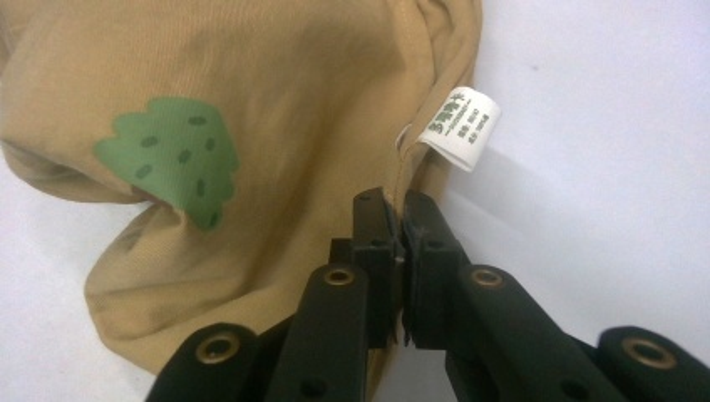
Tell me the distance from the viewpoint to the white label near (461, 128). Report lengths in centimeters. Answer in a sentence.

In this image, the depth of the white label near (461, 128) is roughly 8.9 cm.

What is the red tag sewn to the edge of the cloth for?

The tag is white, not red.

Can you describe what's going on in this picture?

A black gripper is pinching the edge of a tan piece of cloth, close to a small white tag. The cloth has a green printed shape with darker spots and lies loosely bunched on a pale surface.

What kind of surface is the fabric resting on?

It is resting on a plain, pale whitish surface.

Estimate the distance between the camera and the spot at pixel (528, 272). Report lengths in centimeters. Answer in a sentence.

The camera is separated from the spot at pixel (528, 272) by 11.6 cm.

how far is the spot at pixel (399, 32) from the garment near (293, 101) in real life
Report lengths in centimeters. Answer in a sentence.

The spot at pixel (399, 32) lies at a distance from the garment near (293, 101) of about 7.4 cm.

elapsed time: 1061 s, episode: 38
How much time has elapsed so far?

The elapsed time is 1061 seconds.

